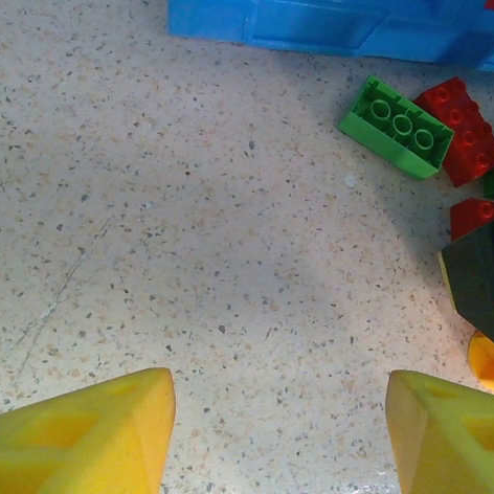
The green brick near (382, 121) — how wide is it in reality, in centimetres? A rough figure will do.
Just about 4 cm.
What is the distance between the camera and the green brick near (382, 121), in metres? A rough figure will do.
About 0.24 m.
